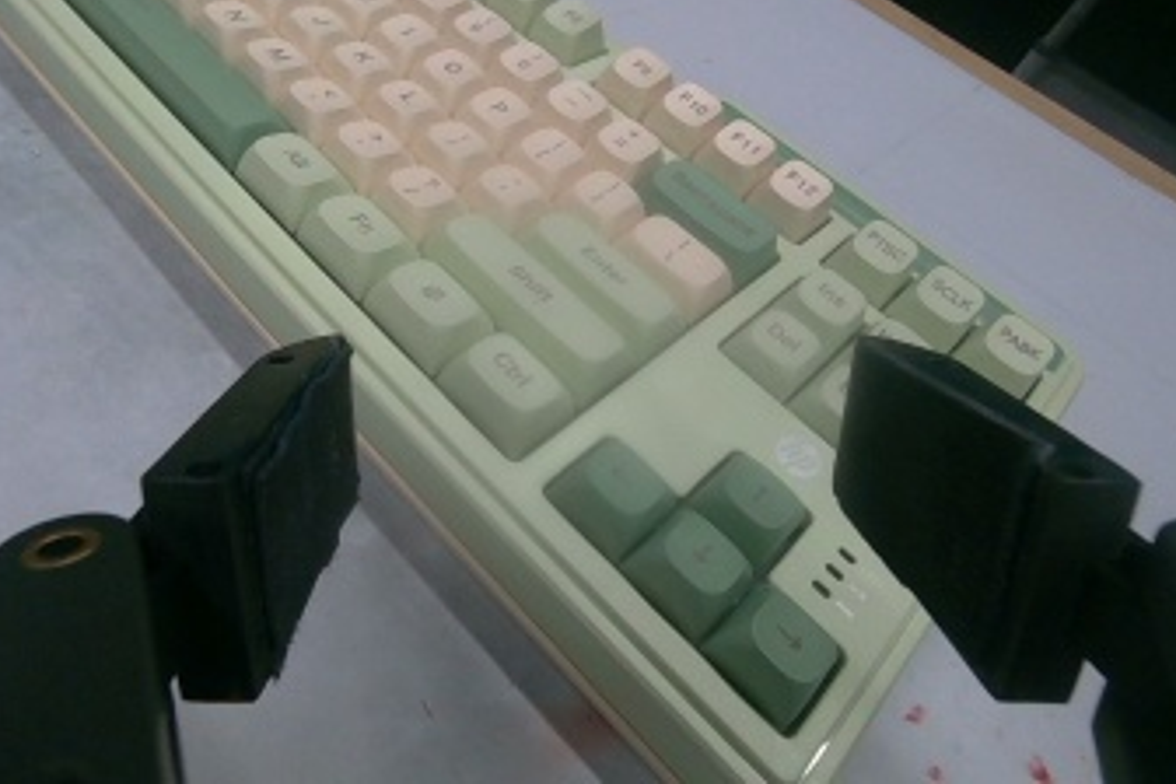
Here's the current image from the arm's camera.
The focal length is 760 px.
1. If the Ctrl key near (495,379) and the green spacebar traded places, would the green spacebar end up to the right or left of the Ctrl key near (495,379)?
right
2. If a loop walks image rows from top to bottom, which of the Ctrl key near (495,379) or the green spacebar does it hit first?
the green spacebar
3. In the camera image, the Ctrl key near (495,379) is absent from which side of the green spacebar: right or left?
left
